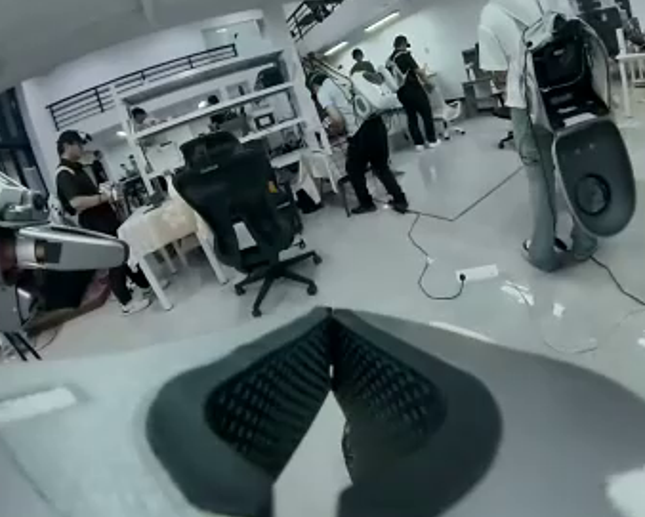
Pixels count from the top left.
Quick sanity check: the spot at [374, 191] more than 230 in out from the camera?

Nope

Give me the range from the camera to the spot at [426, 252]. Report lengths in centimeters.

186.0 cm

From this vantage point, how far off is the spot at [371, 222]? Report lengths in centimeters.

251.0 cm

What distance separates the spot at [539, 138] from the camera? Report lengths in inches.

38.8 in

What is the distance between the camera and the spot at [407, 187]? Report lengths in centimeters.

285.6 cm

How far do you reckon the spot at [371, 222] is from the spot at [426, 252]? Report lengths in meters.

0.753 m

